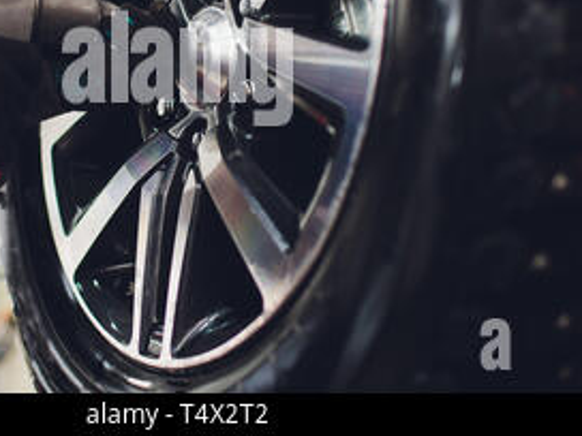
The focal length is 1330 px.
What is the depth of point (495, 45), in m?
0.845
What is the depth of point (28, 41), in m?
1.125
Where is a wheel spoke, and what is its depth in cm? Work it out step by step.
Location: (180, 259)
Edges: (163, 357), (193, 174)
Span in the image = sqrt((193 - 163)^2 + (357 - 174)^2) = 185 px
Real span ≈ 15.5 cm
Distance from the camera = focal length * real span / span in the image = 1330 * 15.5 / 185 = 111.4 cm
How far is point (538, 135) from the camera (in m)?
0.842
